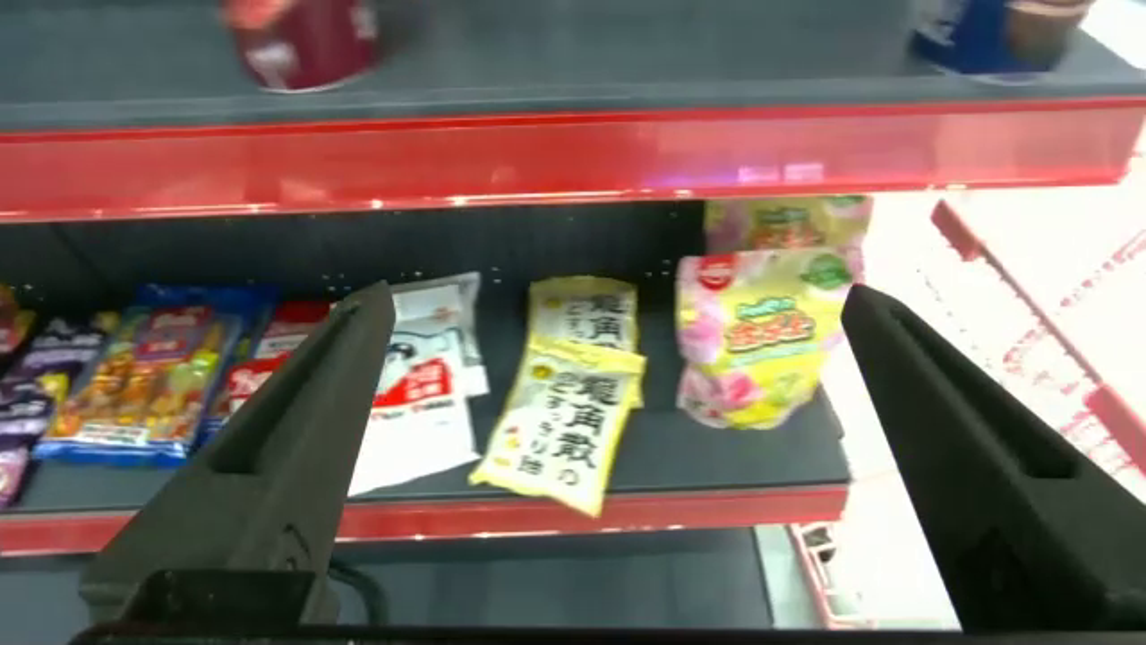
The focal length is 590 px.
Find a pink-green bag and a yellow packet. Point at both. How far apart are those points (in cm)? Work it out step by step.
Pink-green bag: pixel (761, 332), depth ≈ 54.0 cm
Yellow packet: pixel (564, 384), depth ≈ 63.3 cm
Gap in the image plane ≈ 19.0 cm
Depth gap = 63.3 - 54.0 = 9.3 cm
Total distance = √(gap in the image plane² + depth gap²) = √(19.0² + 9.3²) = 21.2 cm
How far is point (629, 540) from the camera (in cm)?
93.1
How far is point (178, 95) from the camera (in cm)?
27.3
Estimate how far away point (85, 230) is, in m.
0.685
